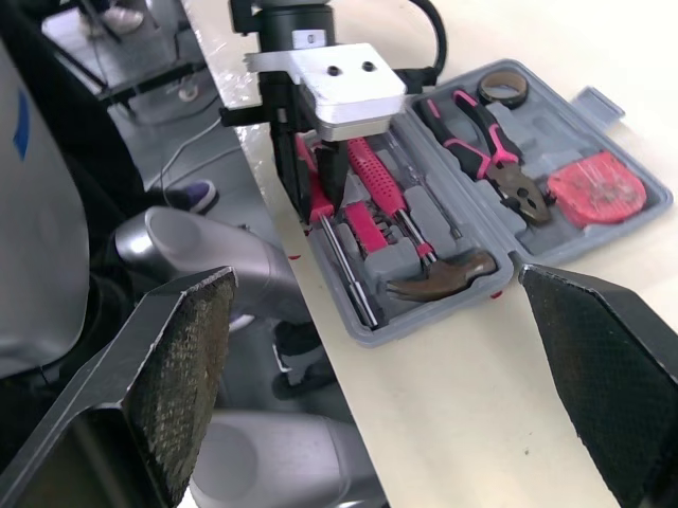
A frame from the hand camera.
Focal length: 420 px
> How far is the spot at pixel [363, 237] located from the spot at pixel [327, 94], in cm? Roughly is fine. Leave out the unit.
13
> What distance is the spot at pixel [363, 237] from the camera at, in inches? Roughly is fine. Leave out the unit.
12
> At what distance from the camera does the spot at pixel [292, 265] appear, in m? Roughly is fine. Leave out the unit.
0.32
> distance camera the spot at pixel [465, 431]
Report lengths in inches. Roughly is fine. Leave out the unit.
10
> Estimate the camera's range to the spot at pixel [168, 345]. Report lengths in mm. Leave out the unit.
66
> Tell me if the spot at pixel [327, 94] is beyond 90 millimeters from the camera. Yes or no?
yes
